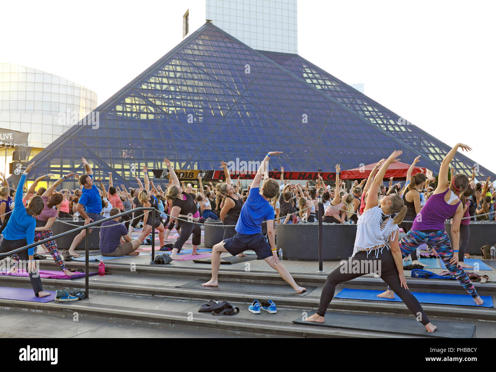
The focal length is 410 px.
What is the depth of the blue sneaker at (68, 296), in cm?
608.2
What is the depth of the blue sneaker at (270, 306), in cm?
530.9
